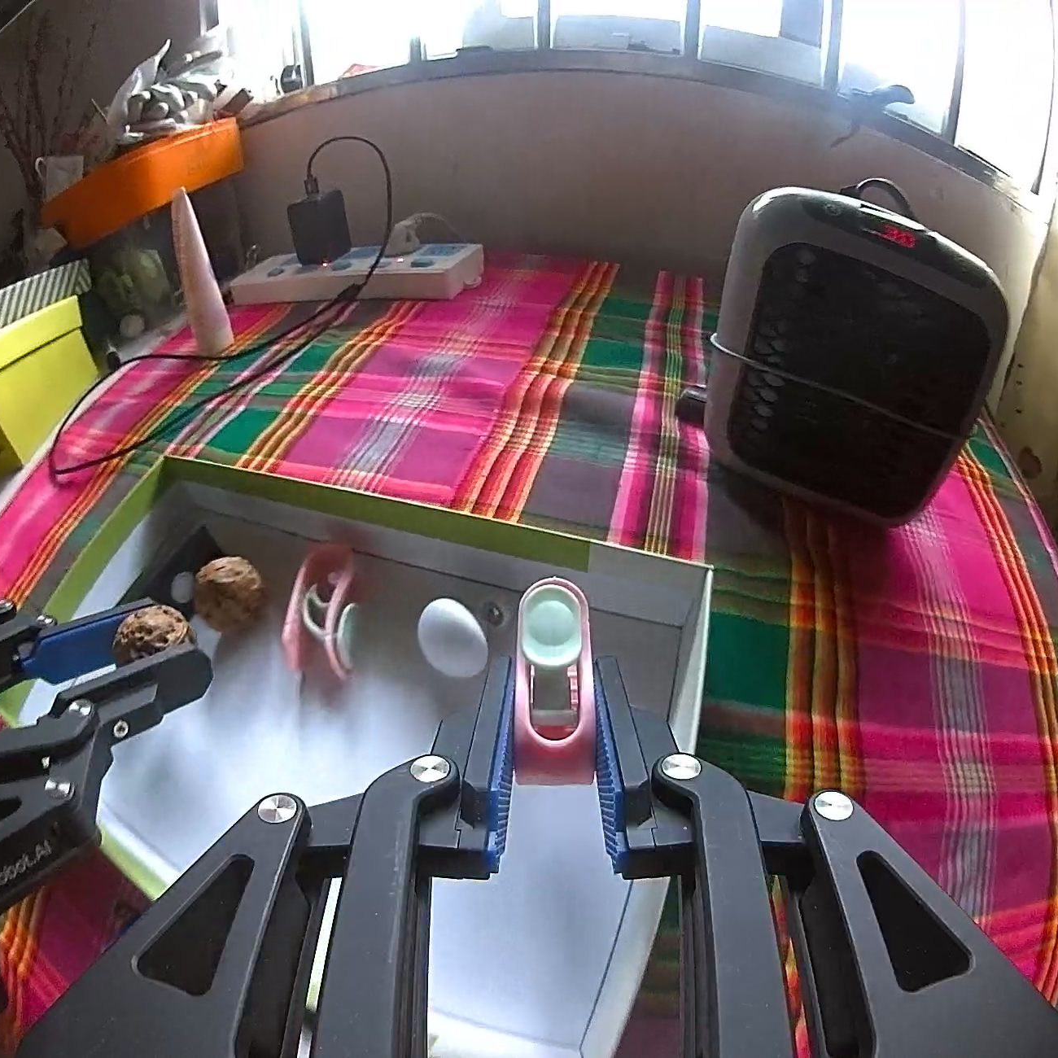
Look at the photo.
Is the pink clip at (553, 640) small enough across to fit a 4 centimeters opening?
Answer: yes
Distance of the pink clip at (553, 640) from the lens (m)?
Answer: Depth: 0.114 meters.
